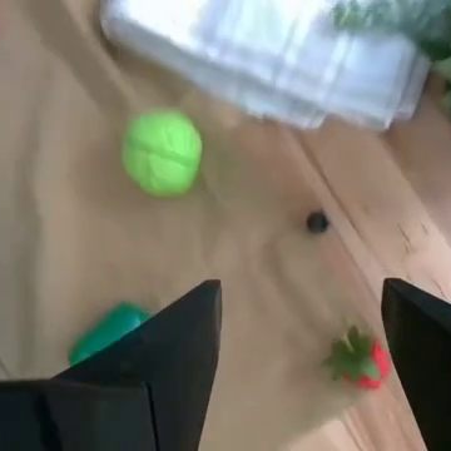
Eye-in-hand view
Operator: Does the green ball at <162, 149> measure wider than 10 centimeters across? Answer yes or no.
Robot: no
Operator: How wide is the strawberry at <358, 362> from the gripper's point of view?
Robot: approximately 3.7 centimeters
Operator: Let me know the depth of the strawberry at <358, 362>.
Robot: approximately 24.2 centimeters
